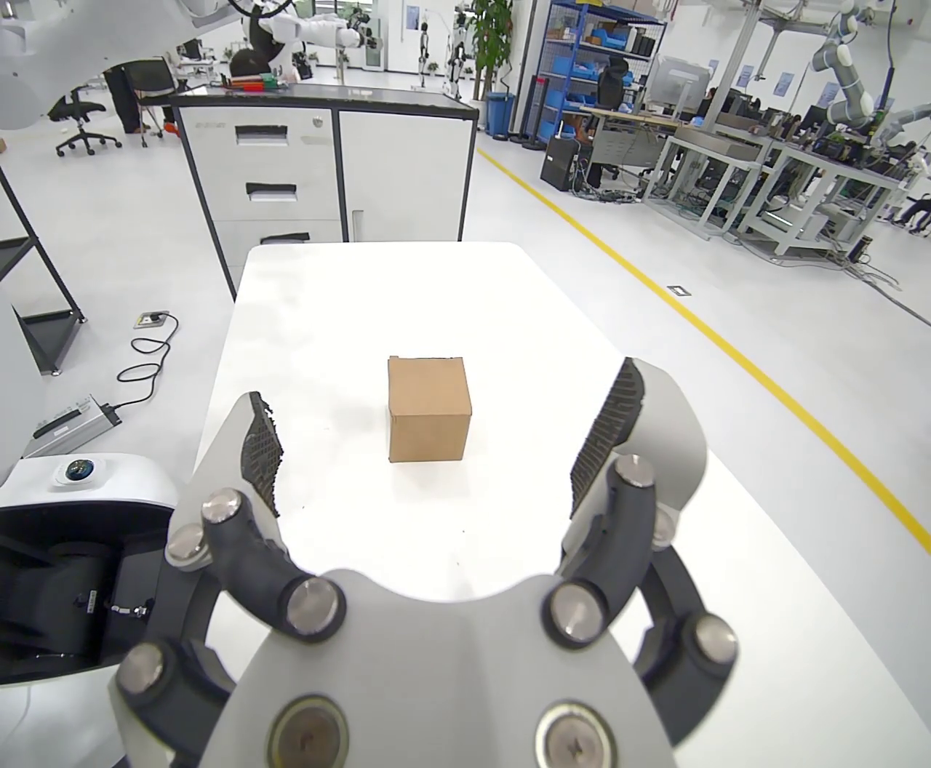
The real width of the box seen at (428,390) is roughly 8 cm.
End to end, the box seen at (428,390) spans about 11 cm.
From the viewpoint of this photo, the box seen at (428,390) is 35 cm away.
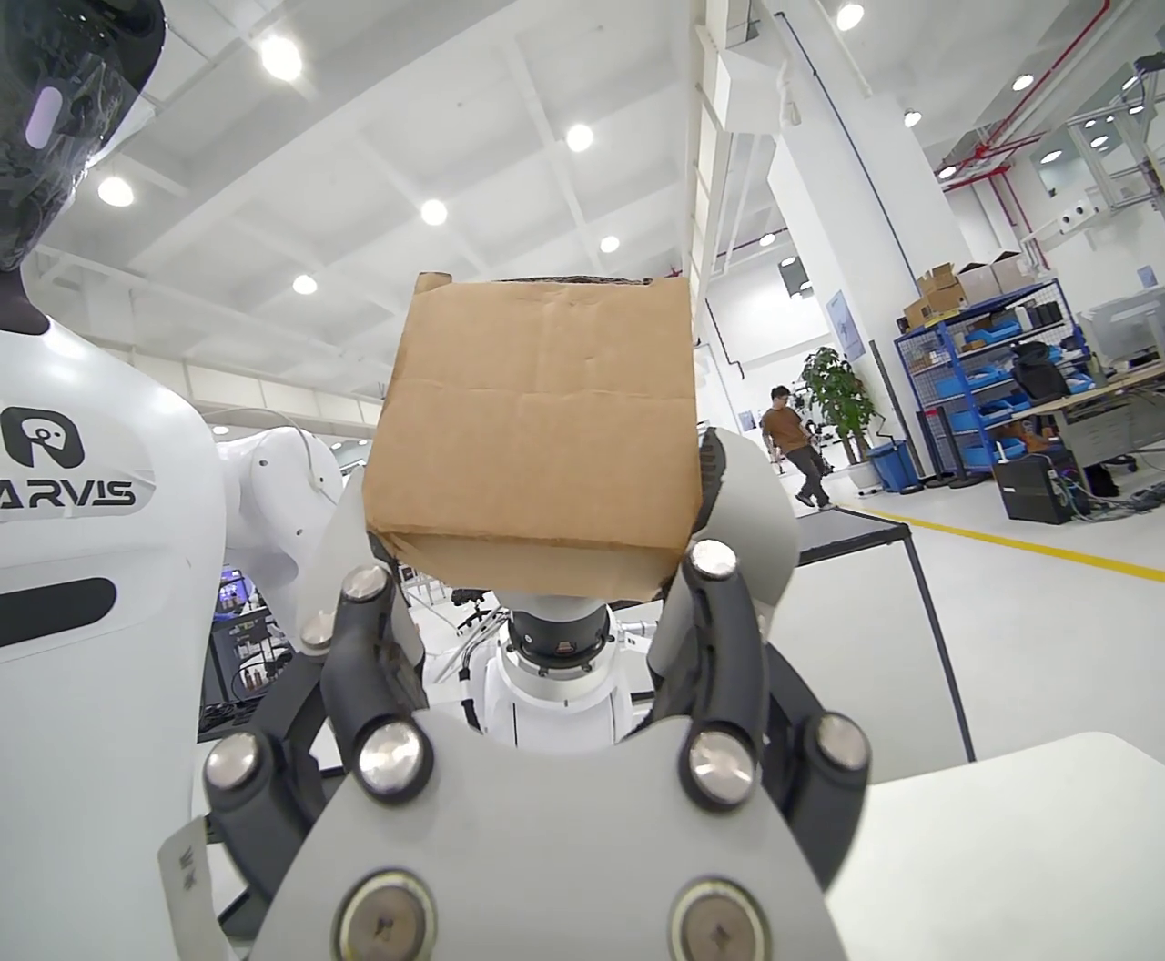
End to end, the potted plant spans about 110 cm.
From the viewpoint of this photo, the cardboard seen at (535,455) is 11 cm away.
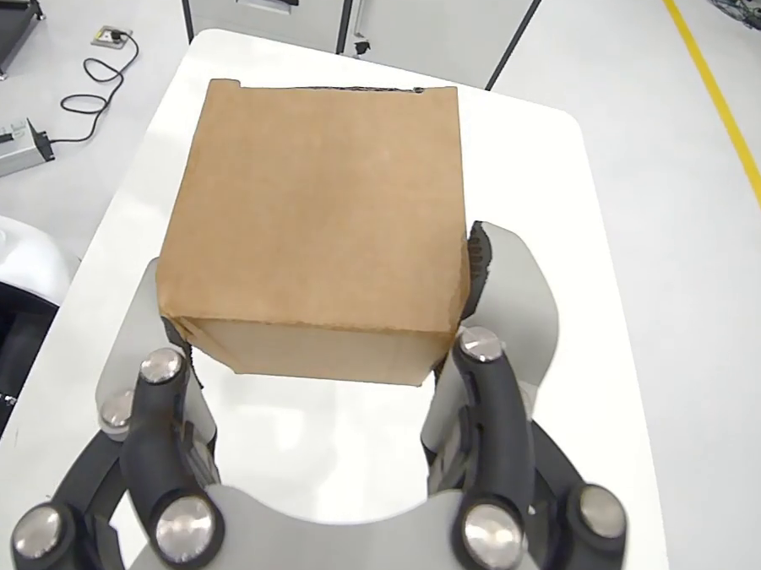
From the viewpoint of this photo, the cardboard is 10 cm away.
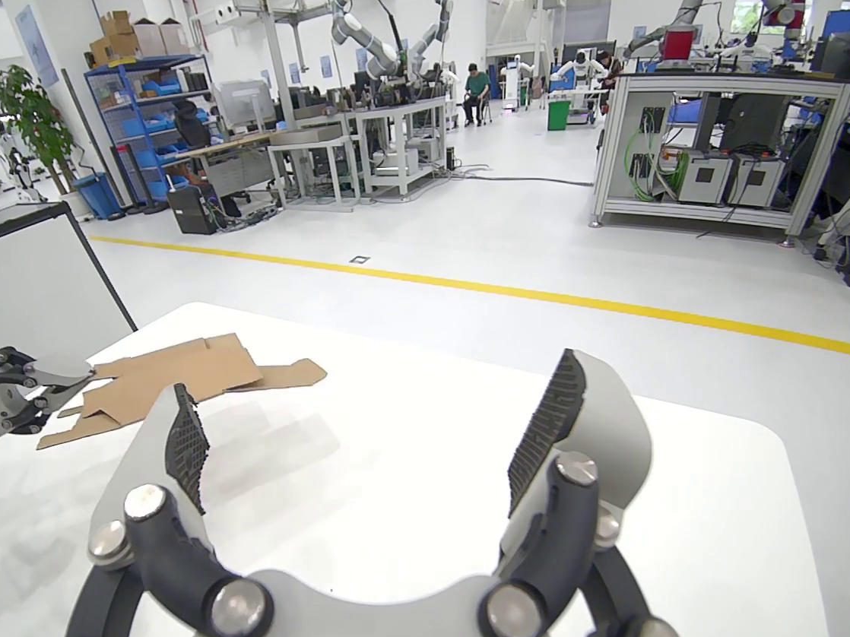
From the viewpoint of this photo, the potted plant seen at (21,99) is 351 cm away.
